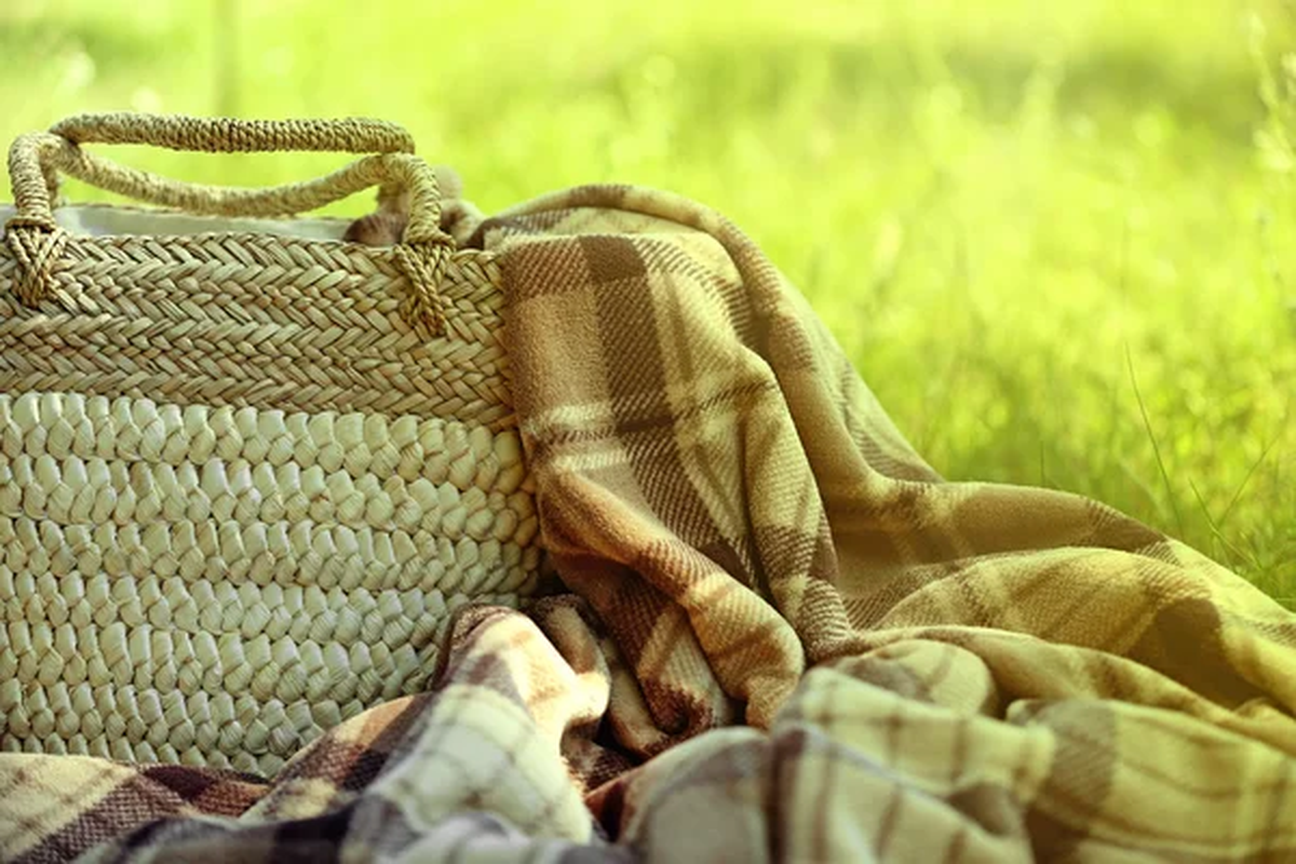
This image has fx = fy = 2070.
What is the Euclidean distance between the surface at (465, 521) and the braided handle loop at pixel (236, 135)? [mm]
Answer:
235
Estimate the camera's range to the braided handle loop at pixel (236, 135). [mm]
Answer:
1081
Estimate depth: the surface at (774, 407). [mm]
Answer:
1077
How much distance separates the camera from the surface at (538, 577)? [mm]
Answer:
1095
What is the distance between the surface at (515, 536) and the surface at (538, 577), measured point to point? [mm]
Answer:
31
